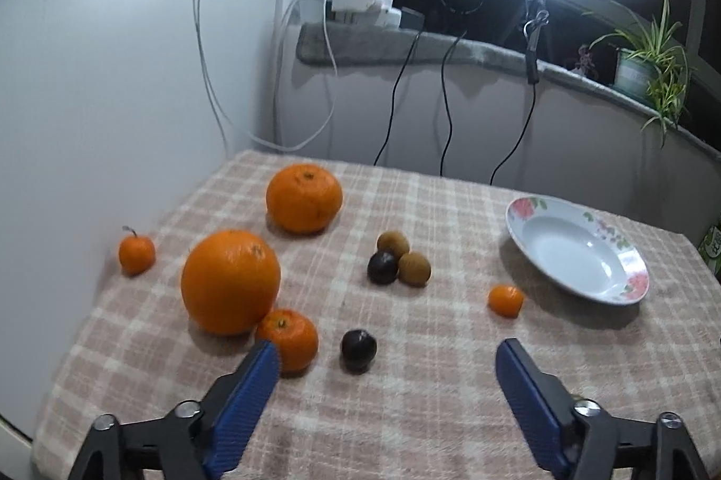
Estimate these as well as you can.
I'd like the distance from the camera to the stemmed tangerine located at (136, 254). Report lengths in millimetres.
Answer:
Somewhere near 217 millimetres.
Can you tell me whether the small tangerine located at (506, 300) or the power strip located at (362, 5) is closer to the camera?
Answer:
The small tangerine is in front.
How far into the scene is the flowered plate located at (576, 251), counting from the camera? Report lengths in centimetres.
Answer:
Its depth is about 32.3 centimetres.
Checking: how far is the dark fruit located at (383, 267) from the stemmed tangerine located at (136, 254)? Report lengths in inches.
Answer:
Estimated: 8.5 inches.
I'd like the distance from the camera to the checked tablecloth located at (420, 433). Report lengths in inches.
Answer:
Looks like 6.4 inches.
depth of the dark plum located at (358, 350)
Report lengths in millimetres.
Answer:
Maybe 187 millimetres.
